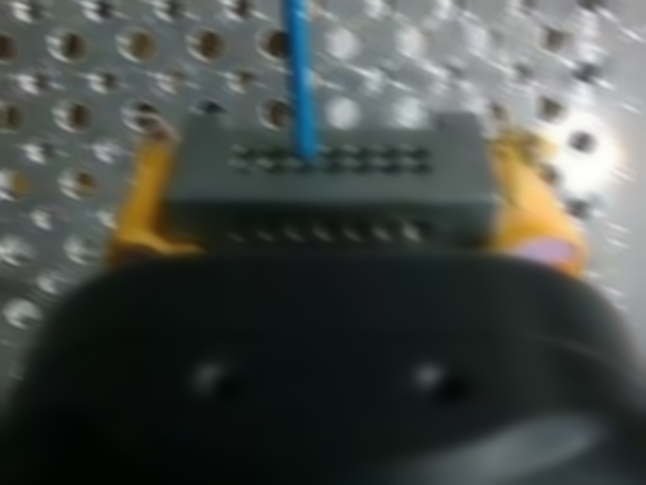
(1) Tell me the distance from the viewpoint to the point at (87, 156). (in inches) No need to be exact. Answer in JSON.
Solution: {"result_in": 10}
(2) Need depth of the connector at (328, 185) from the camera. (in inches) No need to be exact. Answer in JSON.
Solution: {"result_in": 5}
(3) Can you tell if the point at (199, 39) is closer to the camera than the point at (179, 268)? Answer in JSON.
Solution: {"result": false}
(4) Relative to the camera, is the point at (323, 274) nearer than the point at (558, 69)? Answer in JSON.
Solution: {"result": true}
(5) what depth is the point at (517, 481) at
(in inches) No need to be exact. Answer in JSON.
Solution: {"result_in": 3}
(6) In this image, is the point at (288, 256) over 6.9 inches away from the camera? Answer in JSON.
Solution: {"result": false}
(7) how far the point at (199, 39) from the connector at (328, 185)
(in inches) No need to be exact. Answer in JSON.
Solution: {"result_in": 6}
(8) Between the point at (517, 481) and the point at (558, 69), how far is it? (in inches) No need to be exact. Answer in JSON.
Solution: {"result_in": 8}
